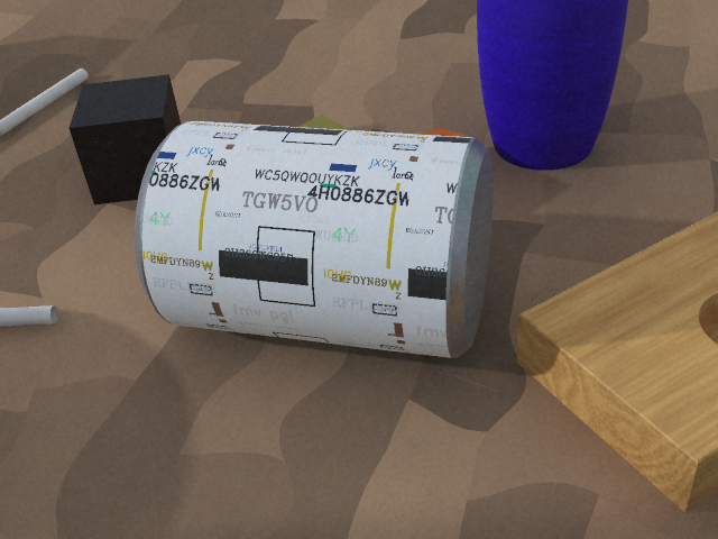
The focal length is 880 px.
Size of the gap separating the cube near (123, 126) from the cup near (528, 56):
139 millimeters
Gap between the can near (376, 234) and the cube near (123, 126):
50 millimeters
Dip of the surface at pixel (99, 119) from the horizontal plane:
2 degrees
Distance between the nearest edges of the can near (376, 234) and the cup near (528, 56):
64 millimeters
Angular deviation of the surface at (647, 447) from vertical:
0 degrees
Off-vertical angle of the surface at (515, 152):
14 degrees
